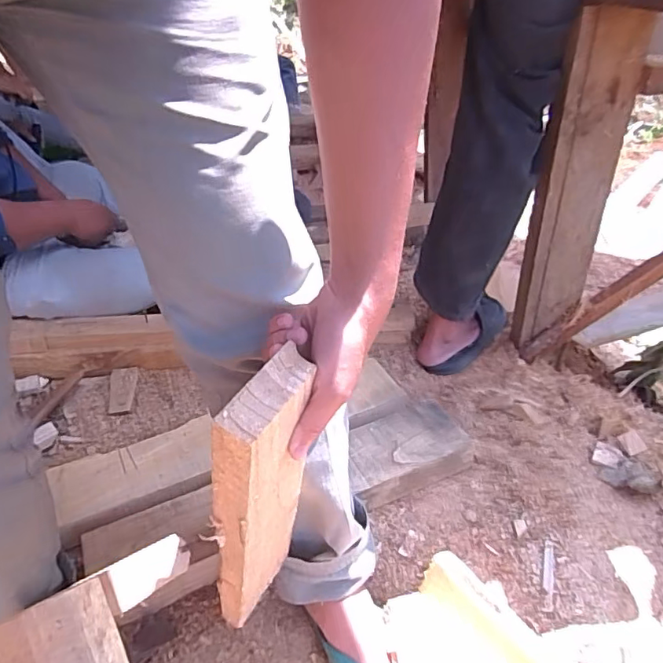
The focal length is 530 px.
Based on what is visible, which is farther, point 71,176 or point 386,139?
point 71,176

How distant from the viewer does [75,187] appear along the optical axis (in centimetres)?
156.6

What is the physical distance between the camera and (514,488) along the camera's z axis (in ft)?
2.622

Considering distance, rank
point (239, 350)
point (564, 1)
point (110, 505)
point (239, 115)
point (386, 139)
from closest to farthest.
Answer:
1. point (386, 139)
2. point (239, 115)
3. point (239, 350)
4. point (564, 1)
5. point (110, 505)

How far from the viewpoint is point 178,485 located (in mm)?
801

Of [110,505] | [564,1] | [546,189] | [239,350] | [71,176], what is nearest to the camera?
[239,350]

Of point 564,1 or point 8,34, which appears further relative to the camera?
point 564,1

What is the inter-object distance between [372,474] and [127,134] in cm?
57.1

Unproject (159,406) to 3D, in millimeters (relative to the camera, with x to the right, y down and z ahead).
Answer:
(-329, 144, 1023)

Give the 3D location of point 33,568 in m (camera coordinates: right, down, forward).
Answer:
(-0.311, 0.247, 0.557)

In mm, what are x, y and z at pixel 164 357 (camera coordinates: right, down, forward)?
(-333, 51, 1065)

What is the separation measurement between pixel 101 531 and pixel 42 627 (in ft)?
1.329

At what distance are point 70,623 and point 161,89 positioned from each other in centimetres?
36.5

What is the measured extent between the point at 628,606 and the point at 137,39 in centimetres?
80.7

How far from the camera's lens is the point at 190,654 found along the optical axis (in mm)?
652

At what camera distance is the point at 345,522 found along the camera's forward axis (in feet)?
1.831

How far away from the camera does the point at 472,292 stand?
0.970m

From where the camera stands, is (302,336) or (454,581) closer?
(302,336)

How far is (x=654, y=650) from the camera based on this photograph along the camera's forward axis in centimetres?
62.9

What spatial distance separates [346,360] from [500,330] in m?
0.841

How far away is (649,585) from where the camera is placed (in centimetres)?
69.0

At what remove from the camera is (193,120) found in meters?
0.384

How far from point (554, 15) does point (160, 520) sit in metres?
0.872
